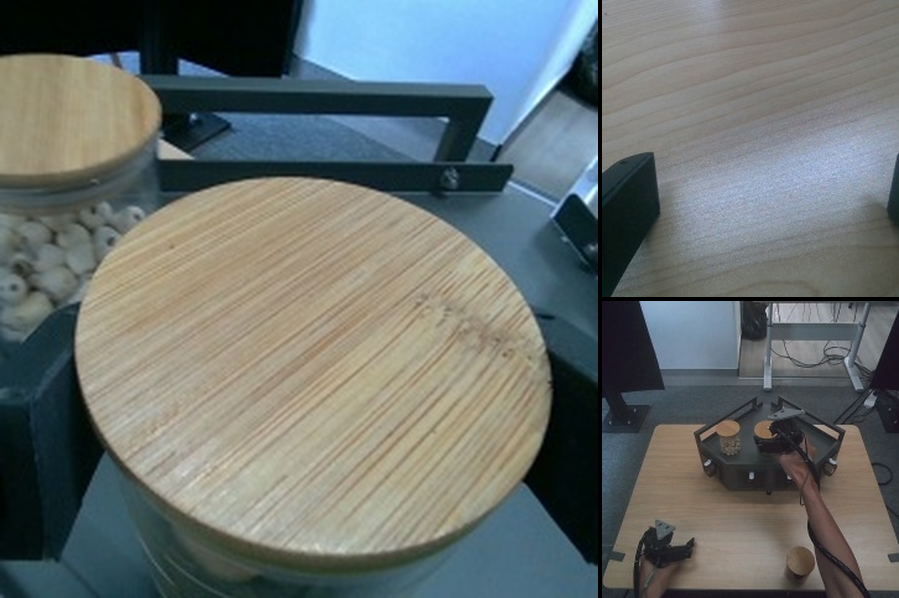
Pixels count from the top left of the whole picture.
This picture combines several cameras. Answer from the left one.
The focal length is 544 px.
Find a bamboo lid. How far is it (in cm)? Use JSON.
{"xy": [307, 374], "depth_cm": 6.2}
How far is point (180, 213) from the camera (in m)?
0.079
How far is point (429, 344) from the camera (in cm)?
6.5
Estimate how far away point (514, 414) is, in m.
0.060
